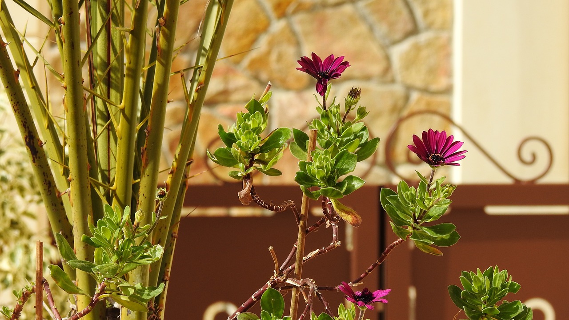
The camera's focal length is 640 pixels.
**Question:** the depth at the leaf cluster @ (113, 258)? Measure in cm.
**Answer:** 62.7

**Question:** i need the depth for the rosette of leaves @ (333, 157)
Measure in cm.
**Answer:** 64.5

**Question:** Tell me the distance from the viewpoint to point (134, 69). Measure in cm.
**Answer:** 73.3

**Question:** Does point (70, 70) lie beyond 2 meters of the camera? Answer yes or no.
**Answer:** No

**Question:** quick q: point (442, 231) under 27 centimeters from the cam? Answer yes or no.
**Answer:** No

